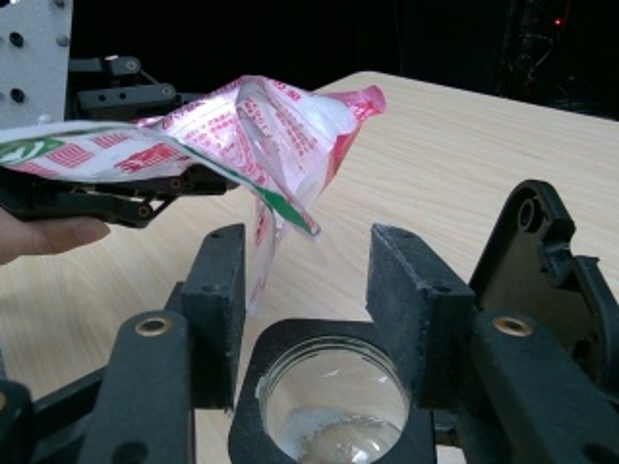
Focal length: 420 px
Give me the range from the camera to the surface at (573, 153). [cm] Round it. Don't use digits.
forty-three centimetres
Give me the range from the camera to the surface at (552, 261). [cm] Round it. Don't use digits.
eleven centimetres
Give me the range from the camera to the surface at (122, 252). [cm] Round it. Don't use digits.
thirty-eight centimetres
Give me the range from the camera to the surface at (362, 165). [cm] Round it. Don't use digits.
forty-six centimetres
